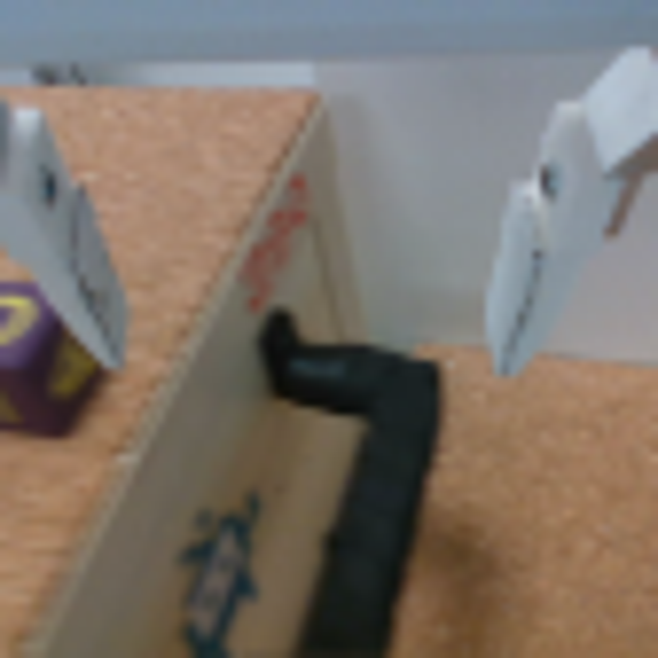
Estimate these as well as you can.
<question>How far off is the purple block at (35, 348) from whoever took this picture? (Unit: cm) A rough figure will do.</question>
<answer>24 cm</answer>
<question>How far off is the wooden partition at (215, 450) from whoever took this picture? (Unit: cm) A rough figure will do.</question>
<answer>32 cm</answer>
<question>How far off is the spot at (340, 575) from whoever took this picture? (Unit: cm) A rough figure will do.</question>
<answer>28 cm</answer>
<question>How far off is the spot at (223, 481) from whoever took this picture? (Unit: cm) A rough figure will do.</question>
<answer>33 cm</answer>
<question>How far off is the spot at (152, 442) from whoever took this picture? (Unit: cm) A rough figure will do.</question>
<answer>27 cm</answer>
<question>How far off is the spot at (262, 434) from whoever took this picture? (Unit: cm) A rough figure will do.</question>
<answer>36 cm</answer>
